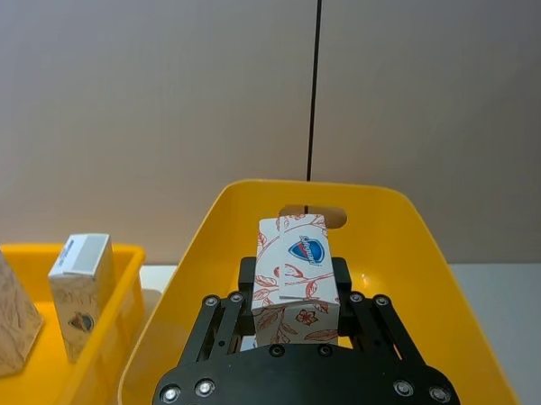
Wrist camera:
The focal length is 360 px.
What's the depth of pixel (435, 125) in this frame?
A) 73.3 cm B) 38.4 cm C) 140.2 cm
B
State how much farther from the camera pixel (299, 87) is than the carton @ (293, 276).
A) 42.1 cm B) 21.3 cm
B
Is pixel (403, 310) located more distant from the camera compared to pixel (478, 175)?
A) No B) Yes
A
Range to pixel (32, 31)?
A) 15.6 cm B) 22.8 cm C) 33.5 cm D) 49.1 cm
C
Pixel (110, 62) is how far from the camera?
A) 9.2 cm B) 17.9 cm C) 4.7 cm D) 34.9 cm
D
